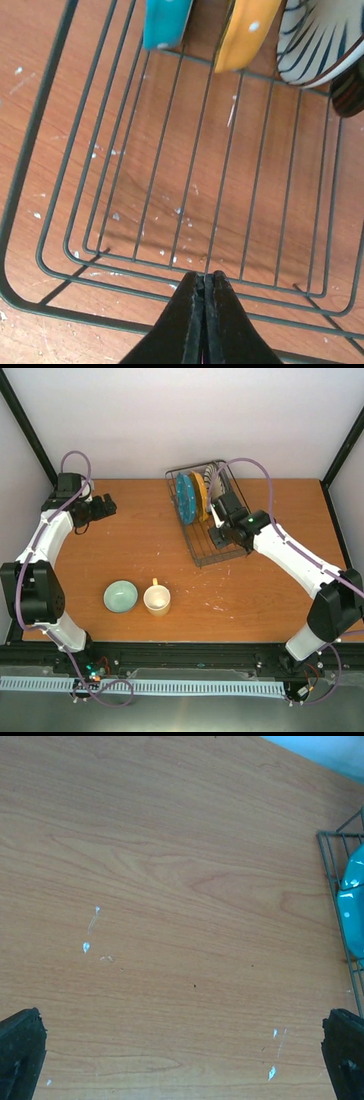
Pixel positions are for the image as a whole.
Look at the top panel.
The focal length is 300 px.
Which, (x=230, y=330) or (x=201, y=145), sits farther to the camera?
(x=201, y=145)

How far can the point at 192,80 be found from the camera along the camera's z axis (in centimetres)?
29.1

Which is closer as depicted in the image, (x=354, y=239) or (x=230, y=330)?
(x=230, y=330)

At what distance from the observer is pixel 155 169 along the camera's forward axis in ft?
0.907

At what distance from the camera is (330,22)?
21.6 centimetres

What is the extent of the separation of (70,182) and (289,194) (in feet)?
0.668

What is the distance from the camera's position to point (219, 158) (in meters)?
0.283

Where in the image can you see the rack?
(28, 174)

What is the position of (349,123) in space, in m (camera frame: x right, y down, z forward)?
(0.174, -0.060, 0.295)

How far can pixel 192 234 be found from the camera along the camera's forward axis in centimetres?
27.2

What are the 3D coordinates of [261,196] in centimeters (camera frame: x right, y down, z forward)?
(7.7, 1.4, 28.0)

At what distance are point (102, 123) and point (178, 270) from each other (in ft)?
0.498

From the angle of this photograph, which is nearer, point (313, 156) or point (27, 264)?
point (27, 264)

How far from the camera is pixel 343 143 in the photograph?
29.2cm

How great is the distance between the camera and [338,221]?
0.281m

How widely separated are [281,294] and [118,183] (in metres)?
0.183

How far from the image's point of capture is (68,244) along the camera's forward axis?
0.265 m

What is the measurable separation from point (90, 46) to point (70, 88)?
1.82 inches
